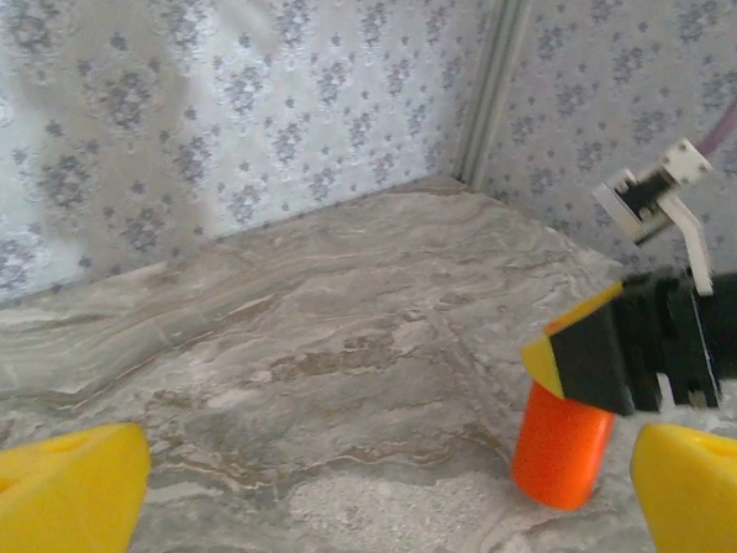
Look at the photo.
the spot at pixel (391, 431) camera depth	37.5 centimeters
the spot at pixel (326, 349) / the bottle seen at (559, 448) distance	21.5 centimeters
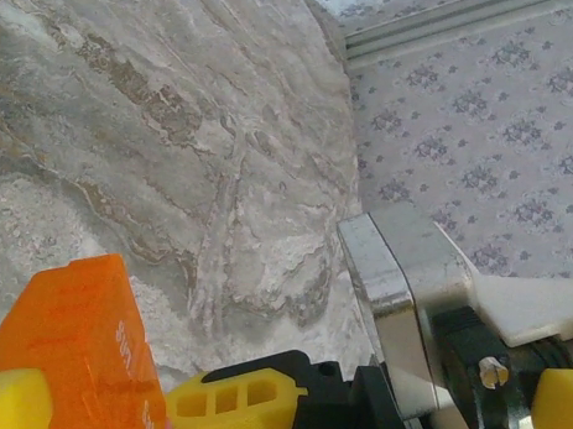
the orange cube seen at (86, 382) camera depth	9.7 centimeters
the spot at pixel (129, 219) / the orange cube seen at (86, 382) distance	24.8 centimeters
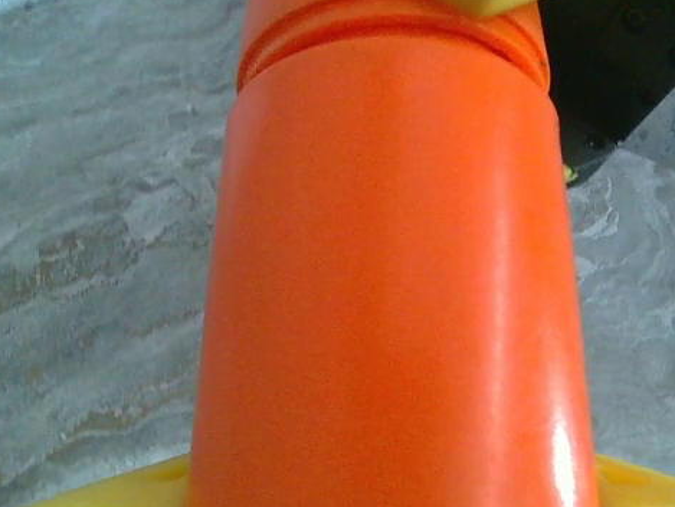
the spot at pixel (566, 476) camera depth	5.8 centimeters
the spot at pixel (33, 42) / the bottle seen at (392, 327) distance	51.3 centimeters
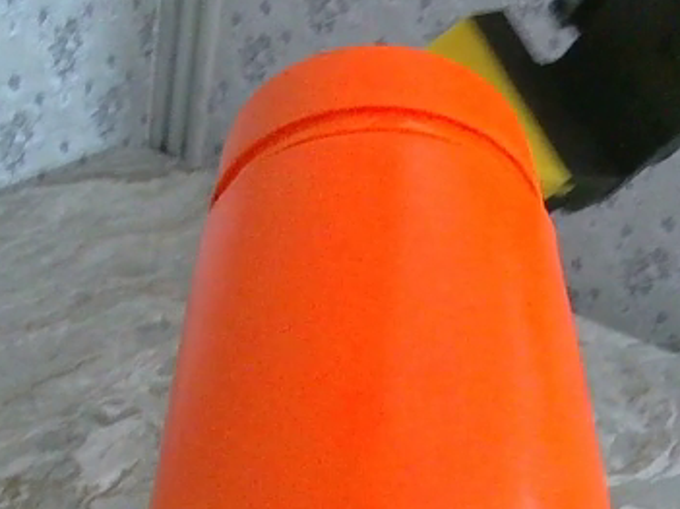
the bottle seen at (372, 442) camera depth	6.5 centimeters
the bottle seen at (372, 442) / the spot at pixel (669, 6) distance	17.5 centimeters
